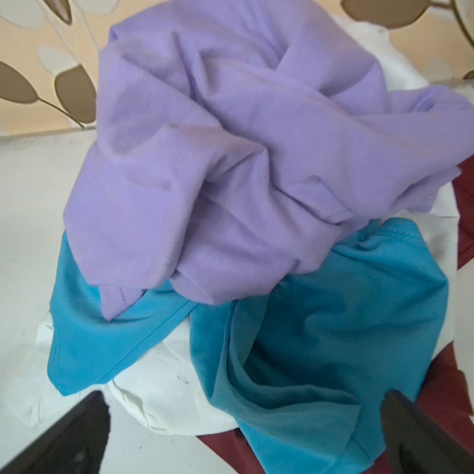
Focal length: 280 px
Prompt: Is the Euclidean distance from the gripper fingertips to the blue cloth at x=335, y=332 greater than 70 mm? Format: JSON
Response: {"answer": true}

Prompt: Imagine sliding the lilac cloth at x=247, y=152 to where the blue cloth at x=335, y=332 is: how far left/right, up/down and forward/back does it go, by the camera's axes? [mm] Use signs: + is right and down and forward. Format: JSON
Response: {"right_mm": 51, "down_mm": 86, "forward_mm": 41}

